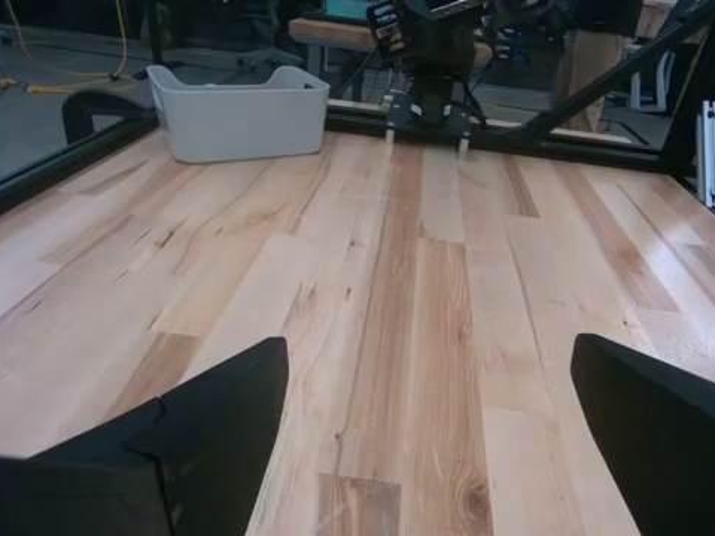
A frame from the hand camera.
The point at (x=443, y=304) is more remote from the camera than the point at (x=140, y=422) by 296 mm.
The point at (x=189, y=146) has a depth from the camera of 558 mm.
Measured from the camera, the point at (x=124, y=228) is 431 mm away.
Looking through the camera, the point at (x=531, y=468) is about 244 mm away.
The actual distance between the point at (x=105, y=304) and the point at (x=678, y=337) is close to 416 mm.
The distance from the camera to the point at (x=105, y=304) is 340 mm.
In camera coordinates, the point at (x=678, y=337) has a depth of 346 mm.
